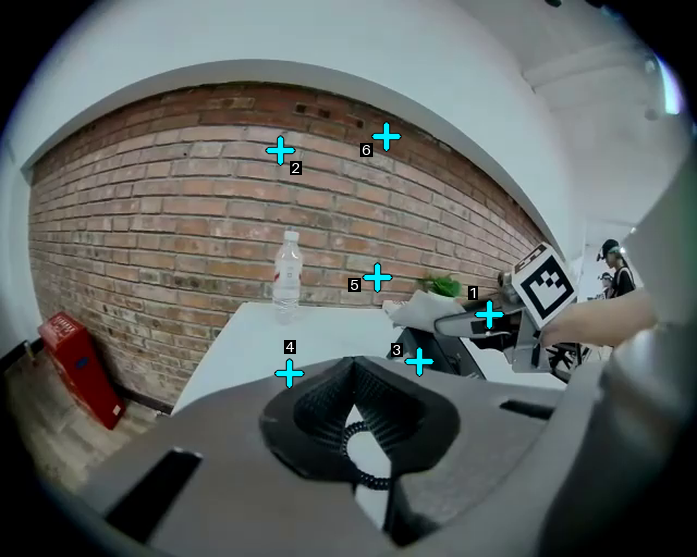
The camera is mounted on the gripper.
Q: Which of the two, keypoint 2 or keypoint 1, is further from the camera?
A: keypoint 2
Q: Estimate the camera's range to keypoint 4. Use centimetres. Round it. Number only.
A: 6
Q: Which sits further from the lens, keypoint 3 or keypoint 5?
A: keypoint 5
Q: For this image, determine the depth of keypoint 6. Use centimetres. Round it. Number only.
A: 46
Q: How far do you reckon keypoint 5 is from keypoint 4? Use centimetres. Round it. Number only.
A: 53
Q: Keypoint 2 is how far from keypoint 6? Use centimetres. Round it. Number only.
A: 35
